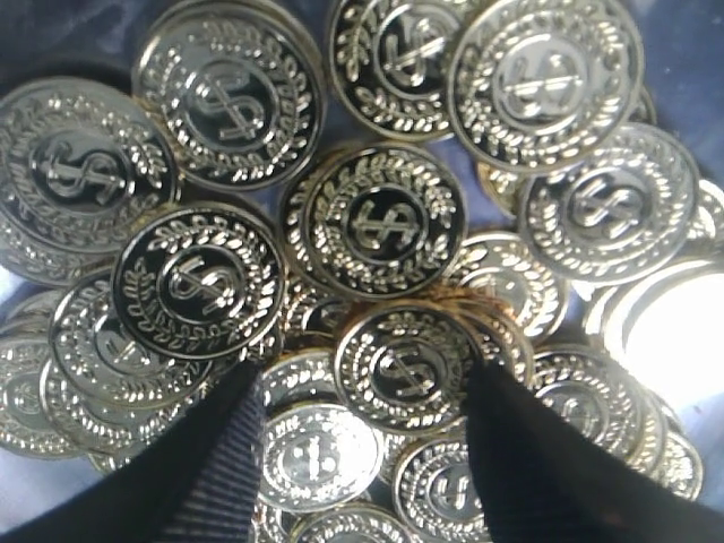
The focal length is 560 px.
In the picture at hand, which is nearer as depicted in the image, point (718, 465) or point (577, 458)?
point (577, 458)

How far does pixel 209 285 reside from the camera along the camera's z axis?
0.12 metres

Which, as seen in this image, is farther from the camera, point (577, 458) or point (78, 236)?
point (78, 236)

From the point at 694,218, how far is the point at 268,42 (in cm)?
9.0

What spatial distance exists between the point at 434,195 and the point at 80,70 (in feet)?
0.23

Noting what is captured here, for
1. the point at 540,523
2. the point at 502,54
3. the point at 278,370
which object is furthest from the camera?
the point at 278,370

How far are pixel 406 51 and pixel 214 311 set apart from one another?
6.5cm

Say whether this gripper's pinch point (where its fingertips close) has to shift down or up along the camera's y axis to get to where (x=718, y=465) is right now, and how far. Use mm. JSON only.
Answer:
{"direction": "down", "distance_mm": 23}

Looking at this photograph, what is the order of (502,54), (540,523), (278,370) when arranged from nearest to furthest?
(540,523) → (502,54) → (278,370)

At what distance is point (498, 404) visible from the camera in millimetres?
97

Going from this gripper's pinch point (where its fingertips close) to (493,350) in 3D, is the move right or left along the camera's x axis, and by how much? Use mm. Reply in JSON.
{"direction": "right", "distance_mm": 28}

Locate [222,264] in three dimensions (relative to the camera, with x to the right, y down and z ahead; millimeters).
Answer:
(-28, 3, 115)

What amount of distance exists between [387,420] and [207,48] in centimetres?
8.9

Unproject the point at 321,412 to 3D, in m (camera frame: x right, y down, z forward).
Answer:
(-0.009, 0.039, 0.133)

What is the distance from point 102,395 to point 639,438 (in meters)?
0.12

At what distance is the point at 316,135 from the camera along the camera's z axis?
10.7 centimetres

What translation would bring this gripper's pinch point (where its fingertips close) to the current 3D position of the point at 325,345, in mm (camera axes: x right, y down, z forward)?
(-10, -12, 9)

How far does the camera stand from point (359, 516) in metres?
0.15

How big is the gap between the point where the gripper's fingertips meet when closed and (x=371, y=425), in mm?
15

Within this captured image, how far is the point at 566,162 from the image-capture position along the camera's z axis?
0.11m

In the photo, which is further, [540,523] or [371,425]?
[371,425]

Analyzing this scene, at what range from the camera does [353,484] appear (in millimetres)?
142

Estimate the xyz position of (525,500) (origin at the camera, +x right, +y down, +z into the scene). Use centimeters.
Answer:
(2.5, 3.8, 8.6)

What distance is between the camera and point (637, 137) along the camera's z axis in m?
0.11

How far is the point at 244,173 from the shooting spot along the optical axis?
0.360ft

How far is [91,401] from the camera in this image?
0.12 metres
